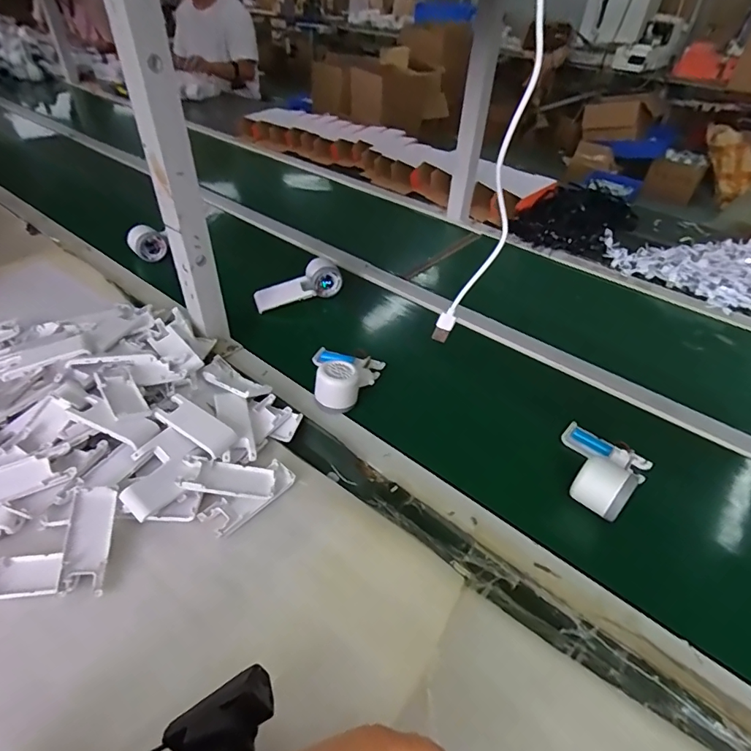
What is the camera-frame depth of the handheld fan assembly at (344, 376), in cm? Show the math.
Edges: (313, 364), (385, 364)
Real span across the view ~ 10.2 cm
Apparent span = 385 - 313 = 72 px
Focal length ~ 470 px
Distance from the camera = focal length * real span / apparent span = 470 * 10.2 / 72 = 66.6 cm
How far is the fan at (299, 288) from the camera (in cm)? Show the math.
Edges: (253, 295), (341, 274)
Real span across the view ~ 16.0 cm
Apparent span = sqrt((341 - 253)**2 + (295 - 274)**2) = 90 px
Distance from the camera = focal length * real span / apparent span = 470 * 16.0 / 90 = 83.6 cm
